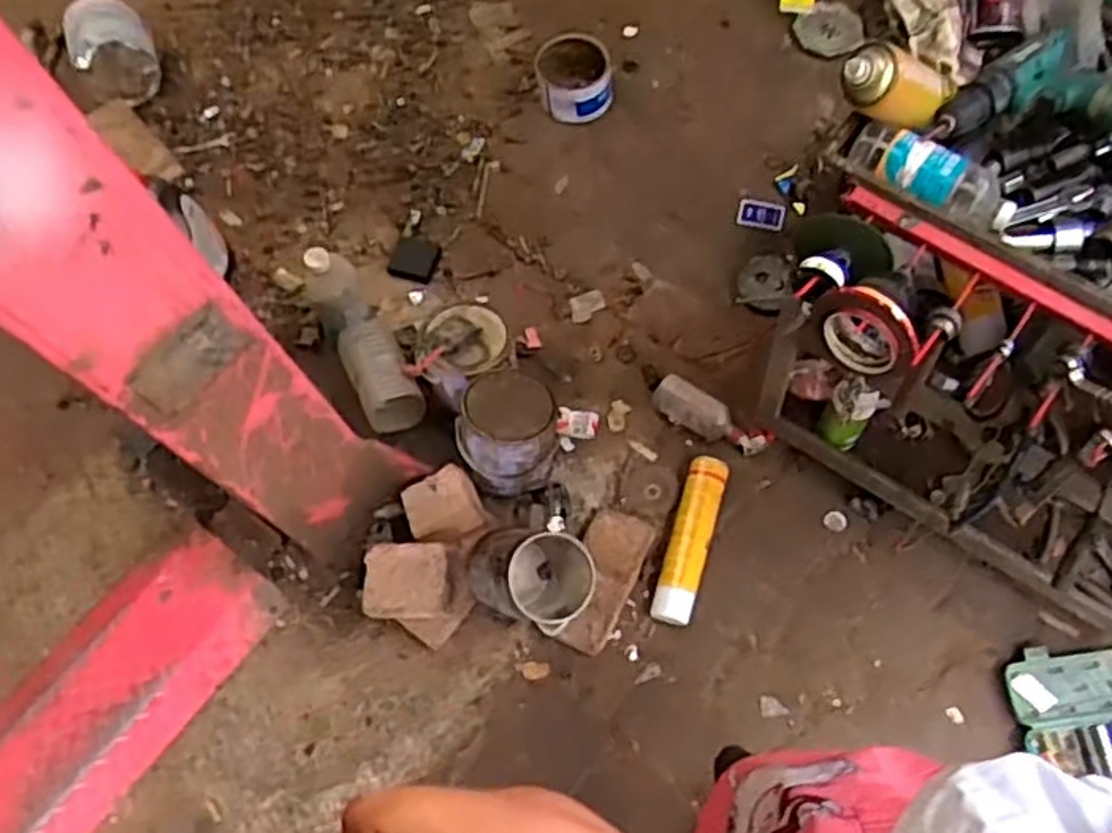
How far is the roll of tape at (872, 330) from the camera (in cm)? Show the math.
Edge pixels: (818, 330), (915, 331)
True size ≈ 9.9 cm
Apparent size = √((915 − 818)² + (331 − 330)²) = 97 px
Focal length ≈ 890 px
Distance = focal length × true size ÷ apparent size = 890 × 9.9 ÷ 97 = 90.8 cm
